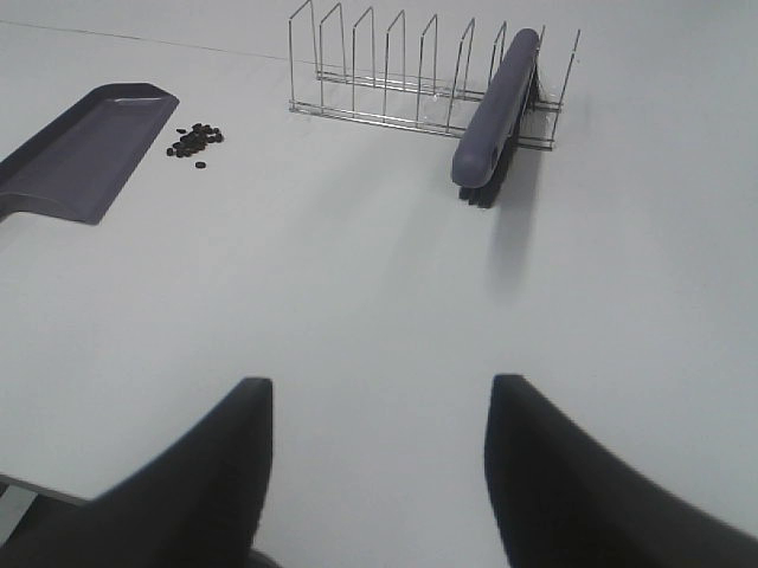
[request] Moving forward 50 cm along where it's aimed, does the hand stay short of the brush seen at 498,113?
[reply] Nope
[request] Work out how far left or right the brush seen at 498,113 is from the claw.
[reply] 9.9 cm right
